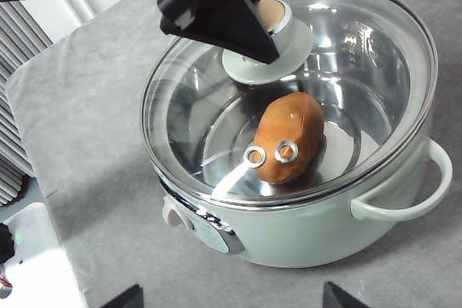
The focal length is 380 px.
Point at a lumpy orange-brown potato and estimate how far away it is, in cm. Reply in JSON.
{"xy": [291, 119], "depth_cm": 34.0}
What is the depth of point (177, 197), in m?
0.322
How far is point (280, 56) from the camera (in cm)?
28.1
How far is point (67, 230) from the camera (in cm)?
48.9
